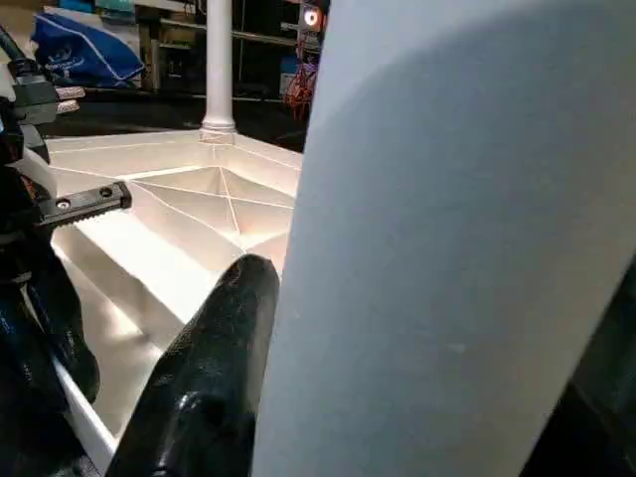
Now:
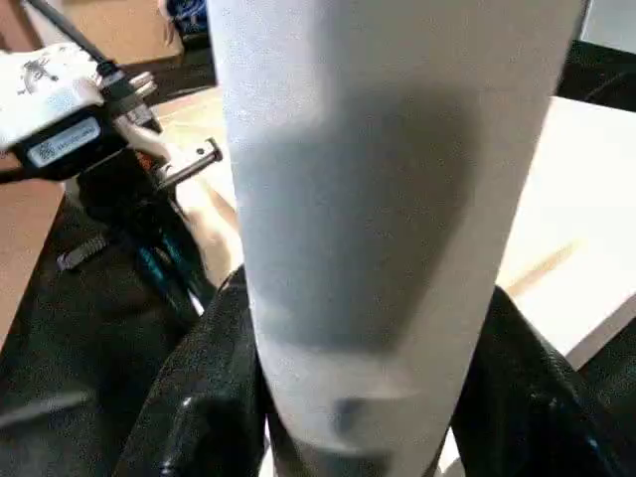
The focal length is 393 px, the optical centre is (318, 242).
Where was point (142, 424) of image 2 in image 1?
on the gripper
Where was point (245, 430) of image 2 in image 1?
on the gripper
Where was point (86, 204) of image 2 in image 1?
out of view
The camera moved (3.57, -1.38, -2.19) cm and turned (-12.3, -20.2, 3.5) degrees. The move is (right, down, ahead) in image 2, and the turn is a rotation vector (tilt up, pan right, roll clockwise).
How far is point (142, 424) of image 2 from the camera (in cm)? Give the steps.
Same point in image 1: it moves with the camera, so can't triangulate
Depth ≈ 5.6 cm
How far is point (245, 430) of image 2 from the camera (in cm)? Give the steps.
Same point in image 1: it moves with the camera, so can't triangulate
Depth ≈ 6.6 cm
